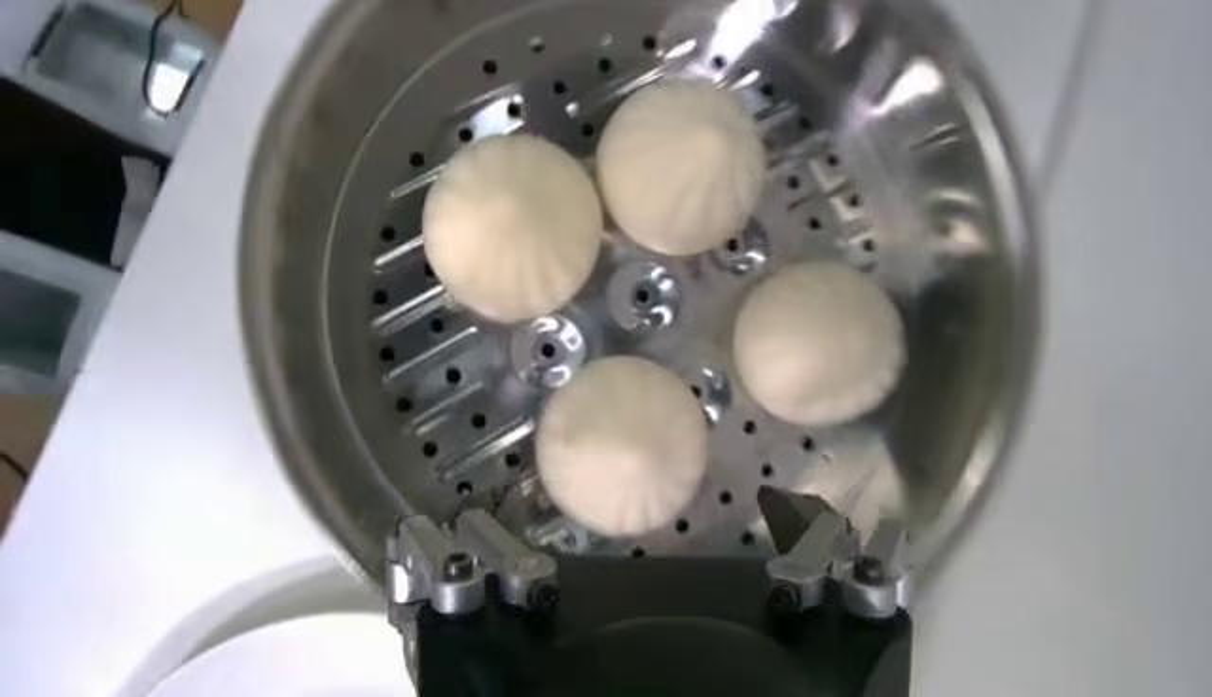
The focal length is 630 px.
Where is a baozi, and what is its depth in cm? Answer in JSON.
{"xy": [620, 444], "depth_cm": 25.4}
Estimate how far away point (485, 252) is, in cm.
24.8
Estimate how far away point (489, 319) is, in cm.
28.2
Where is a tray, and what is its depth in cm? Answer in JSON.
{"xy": [409, 313], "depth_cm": 27.6}
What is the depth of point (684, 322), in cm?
29.7
